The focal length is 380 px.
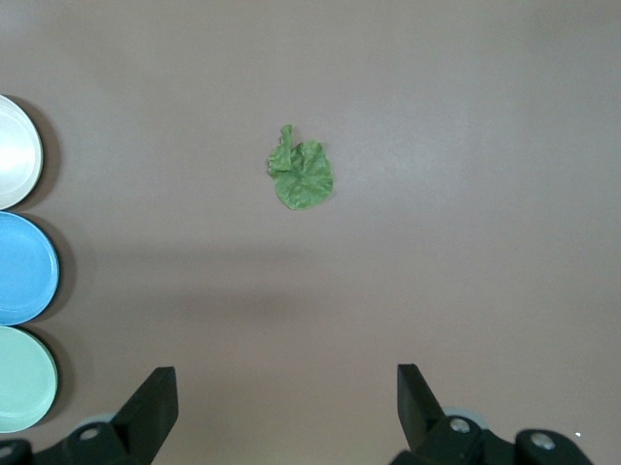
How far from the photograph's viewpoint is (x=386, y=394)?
0.660 m

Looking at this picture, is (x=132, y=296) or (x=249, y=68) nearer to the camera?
(x=249, y=68)

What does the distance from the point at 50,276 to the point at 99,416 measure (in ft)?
0.889

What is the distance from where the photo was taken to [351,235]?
634 millimetres

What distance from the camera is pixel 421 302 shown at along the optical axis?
0.641 metres

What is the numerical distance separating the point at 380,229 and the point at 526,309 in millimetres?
286

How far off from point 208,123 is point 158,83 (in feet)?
0.345

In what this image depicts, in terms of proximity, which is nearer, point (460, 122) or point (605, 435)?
point (460, 122)

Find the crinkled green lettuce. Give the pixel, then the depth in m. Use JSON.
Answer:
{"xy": [302, 177], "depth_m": 0.625}

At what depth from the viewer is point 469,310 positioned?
0.640 metres

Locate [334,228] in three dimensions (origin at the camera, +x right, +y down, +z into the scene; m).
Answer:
(0.036, -0.010, 0.634)

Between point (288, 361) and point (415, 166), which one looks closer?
point (415, 166)

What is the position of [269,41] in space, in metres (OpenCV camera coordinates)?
(-0.071, -0.314, 0.607)

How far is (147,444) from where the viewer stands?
123mm

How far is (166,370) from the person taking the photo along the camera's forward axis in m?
0.148

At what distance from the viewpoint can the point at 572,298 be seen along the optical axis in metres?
0.631

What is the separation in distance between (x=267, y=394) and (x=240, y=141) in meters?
0.445

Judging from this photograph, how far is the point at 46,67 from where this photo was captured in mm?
623
